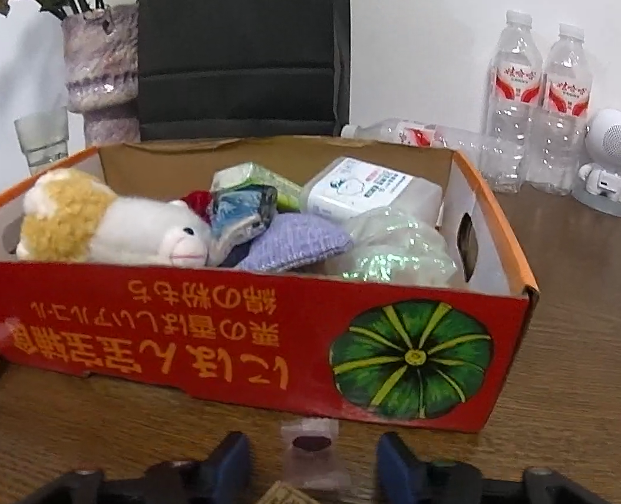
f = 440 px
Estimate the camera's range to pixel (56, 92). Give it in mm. about 687 millimeters
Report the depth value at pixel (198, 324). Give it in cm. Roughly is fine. about 16 centimeters
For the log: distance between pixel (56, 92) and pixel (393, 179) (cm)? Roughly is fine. about 70 centimeters
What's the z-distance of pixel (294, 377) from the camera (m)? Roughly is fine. about 0.17 meters
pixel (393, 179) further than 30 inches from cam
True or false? false
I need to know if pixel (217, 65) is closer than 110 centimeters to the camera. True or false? true
